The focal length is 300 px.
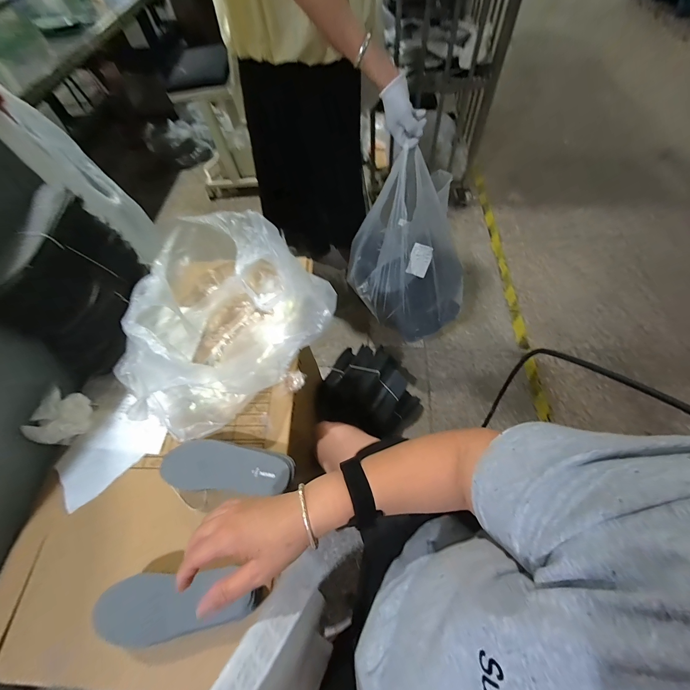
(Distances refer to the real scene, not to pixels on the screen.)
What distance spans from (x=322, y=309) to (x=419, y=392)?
0.741m

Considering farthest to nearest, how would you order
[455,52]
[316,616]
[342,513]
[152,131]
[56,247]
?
1. [152,131]
2. [455,52]
3. [56,247]
4. [316,616]
5. [342,513]

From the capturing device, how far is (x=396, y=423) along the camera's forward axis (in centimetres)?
102.2

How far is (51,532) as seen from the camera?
48.1cm

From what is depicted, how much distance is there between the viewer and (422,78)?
1.220 meters

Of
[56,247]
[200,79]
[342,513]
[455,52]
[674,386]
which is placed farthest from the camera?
[200,79]

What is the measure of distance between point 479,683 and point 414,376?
1.040 metres

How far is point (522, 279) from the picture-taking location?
54.31 inches

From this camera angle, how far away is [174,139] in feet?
6.199

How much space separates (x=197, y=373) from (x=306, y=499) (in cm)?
25.0

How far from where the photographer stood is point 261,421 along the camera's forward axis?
534mm

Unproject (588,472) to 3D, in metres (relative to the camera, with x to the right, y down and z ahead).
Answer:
(0.148, 0.077, 0.179)

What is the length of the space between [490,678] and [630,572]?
3.68 inches

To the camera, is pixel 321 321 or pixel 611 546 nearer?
pixel 611 546

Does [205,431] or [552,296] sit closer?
[205,431]

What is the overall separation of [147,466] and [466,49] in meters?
1.804

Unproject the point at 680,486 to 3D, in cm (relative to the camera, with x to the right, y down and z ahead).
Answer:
(15.4, 6.5, 13.6)

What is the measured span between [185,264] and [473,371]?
3.461 ft

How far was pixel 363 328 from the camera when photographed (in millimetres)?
1285

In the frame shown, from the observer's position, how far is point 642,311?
49.14 inches

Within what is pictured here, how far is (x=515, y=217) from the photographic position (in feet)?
5.297

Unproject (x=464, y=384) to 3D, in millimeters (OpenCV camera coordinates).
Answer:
(468, 155, 1155)
